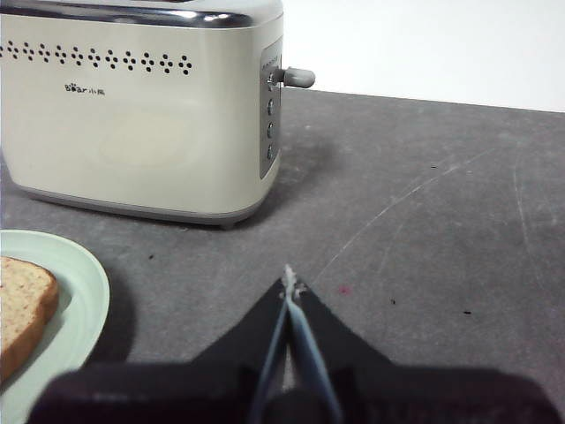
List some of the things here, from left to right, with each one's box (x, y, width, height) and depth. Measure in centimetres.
1. light green plate: [0, 230, 109, 194], 26.1 cm
2. bread slice: [0, 256, 58, 126], 26.1 cm
3. cream toaster: [0, 0, 314, 224], 29.3 cm

